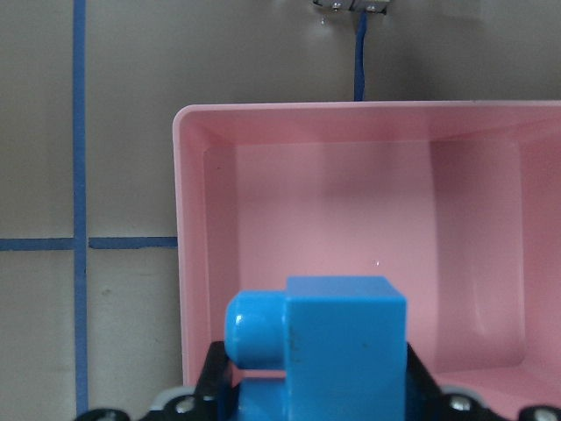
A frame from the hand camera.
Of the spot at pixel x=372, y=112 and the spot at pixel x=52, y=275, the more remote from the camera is the spot at pixel x=52, y=275.
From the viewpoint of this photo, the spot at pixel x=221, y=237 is 36 cm away.
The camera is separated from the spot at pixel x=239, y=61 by 36 cm.
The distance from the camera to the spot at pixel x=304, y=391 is 12 cm.
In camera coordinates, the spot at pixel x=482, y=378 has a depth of 37 cm.
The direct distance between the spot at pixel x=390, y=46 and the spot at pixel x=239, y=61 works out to 14 cm.
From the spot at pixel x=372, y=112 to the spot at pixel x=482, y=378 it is 27 cm.
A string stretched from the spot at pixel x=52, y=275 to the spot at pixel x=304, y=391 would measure 30 cm.
